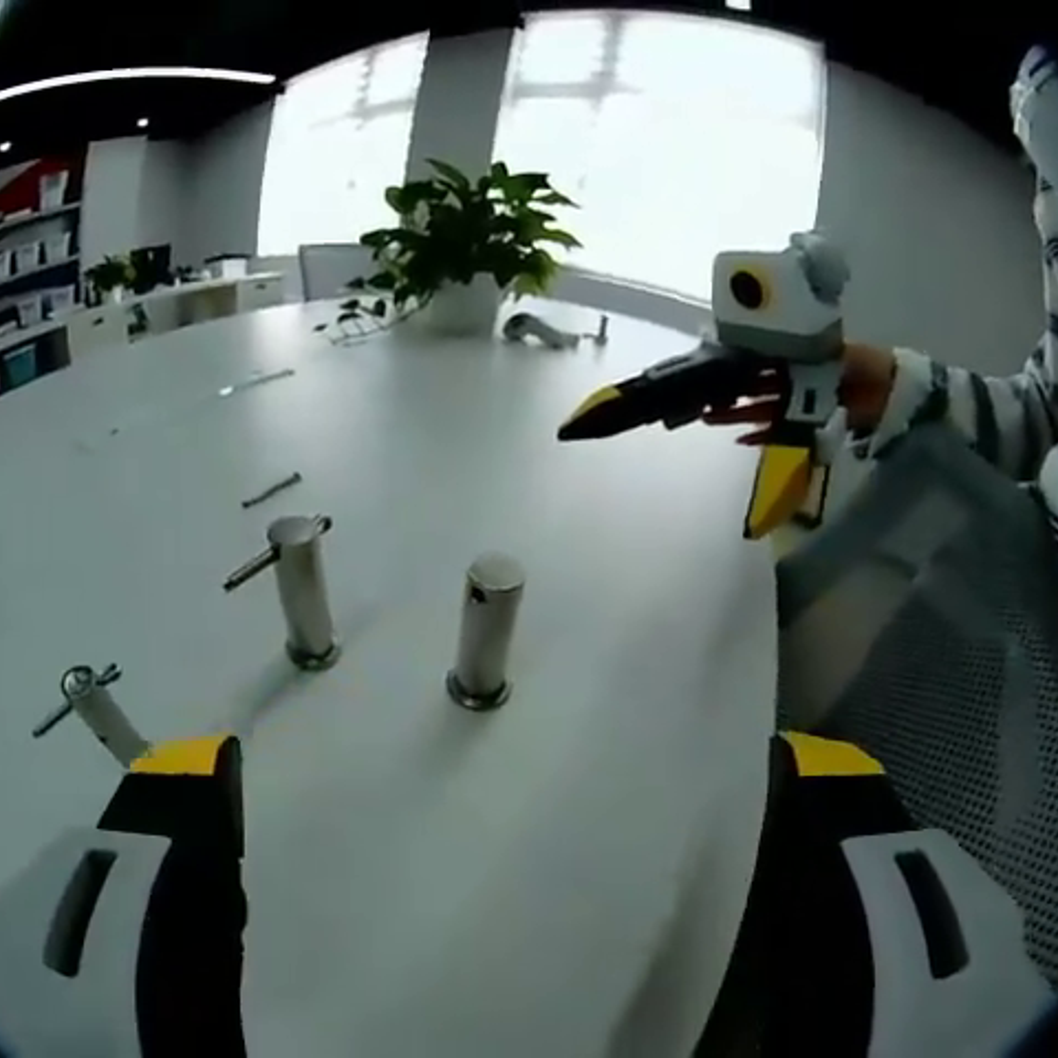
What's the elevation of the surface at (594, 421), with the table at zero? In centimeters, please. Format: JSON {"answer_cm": 7}
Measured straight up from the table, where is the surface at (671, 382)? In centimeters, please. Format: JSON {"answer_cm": 10}
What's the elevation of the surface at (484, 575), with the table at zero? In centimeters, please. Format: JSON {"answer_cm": 6}
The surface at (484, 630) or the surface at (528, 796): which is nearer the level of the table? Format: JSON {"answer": "surface at (528, 796)"}
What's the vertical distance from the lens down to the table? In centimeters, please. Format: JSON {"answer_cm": 16}
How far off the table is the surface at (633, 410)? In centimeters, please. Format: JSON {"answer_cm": 8}
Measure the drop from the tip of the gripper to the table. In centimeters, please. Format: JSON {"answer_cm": 5}
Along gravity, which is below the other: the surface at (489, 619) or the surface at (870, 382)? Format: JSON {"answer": "surface at (489, 619)"}
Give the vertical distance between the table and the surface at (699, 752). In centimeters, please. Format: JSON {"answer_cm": 0}
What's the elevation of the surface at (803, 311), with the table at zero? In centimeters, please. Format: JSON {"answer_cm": 18}
